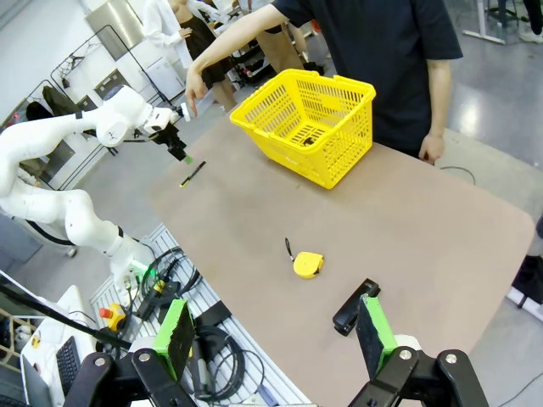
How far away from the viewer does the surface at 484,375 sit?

40.0 in

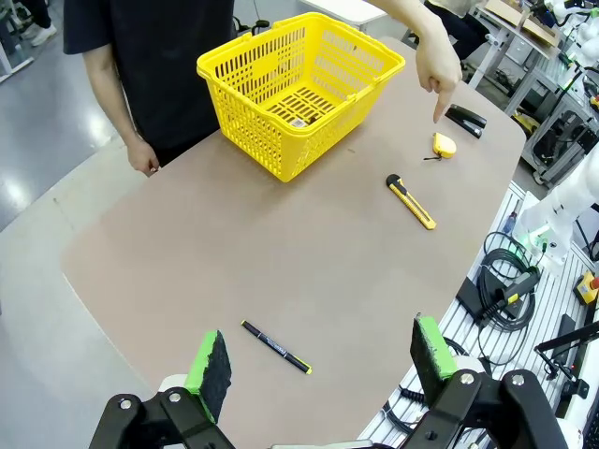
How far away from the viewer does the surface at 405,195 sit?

26.7 in

